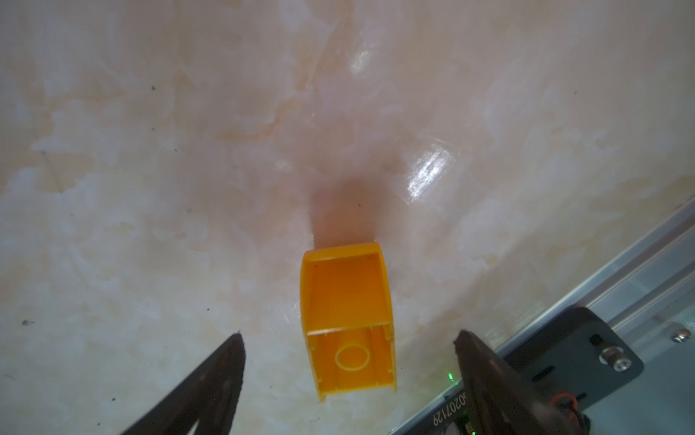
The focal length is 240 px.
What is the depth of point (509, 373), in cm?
7.1
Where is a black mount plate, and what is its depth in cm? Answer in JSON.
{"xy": [564, 357], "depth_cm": 14.6}
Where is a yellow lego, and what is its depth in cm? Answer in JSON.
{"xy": [348, 320], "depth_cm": 8.5}
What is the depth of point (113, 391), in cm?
14.9
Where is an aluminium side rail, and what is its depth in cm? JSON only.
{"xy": [618, 280], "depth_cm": 14.0}
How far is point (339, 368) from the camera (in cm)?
9.5
